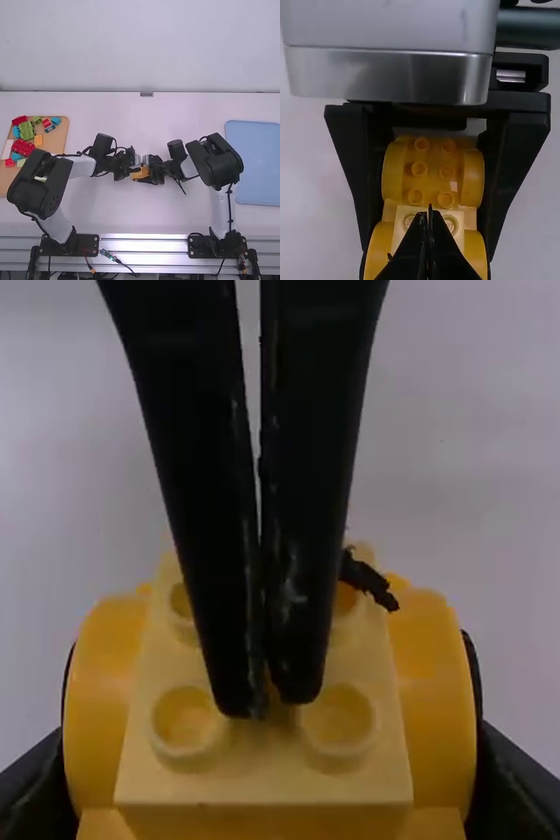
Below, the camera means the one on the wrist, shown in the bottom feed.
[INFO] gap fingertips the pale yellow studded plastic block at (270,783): 3.4 cm
